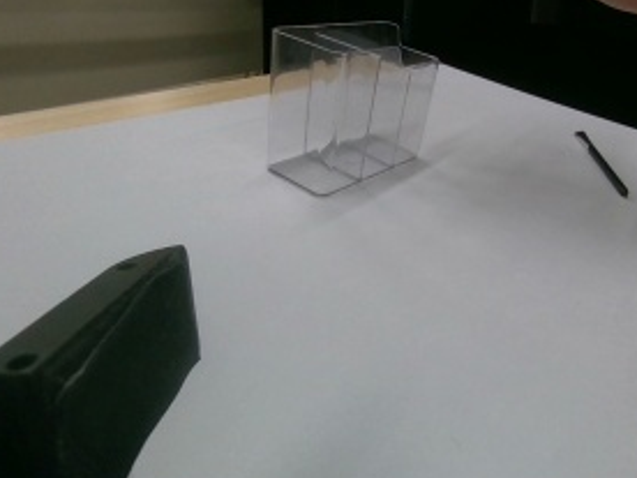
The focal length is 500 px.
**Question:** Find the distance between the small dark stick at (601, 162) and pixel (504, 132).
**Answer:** 10.3 centimetres

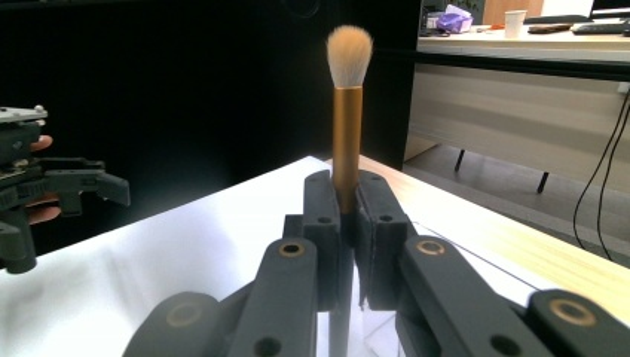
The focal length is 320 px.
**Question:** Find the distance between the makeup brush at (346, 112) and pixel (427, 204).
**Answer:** 43.0 centimetres

